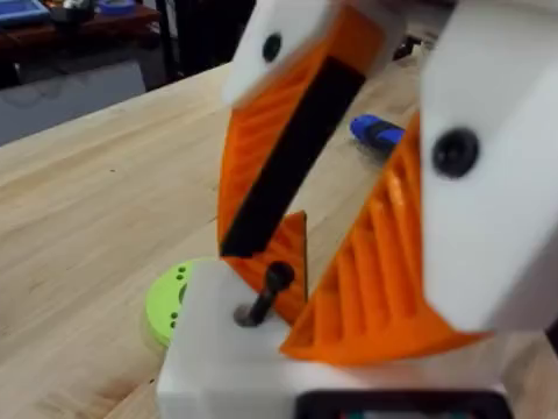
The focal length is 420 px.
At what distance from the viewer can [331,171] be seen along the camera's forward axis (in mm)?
533

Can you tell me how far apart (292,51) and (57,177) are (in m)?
0.474

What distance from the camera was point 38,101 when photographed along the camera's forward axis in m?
1.449

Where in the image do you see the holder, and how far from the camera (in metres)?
(209, 348), 0.107 metres

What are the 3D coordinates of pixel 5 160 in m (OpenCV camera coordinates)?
(-0.338, -0.061, 0.546)

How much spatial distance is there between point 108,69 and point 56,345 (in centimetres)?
140.0

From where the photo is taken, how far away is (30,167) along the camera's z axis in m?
0.532

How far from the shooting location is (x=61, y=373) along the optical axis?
0.314 m

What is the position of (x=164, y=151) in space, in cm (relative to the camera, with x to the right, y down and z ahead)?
(-14.9, -7.5, 56.7)

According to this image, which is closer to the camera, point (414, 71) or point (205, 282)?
point (205, 282)

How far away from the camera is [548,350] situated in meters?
0.327

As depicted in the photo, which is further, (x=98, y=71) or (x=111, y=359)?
(x=98, y=71)

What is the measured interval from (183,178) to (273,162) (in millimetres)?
402

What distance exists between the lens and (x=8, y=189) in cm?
49.6

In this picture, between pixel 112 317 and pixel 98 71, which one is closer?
pixel 112 317

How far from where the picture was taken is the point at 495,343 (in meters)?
0.333

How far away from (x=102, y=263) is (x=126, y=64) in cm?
133.2

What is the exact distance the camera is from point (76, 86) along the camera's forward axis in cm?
149.6

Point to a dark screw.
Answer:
(265,295)
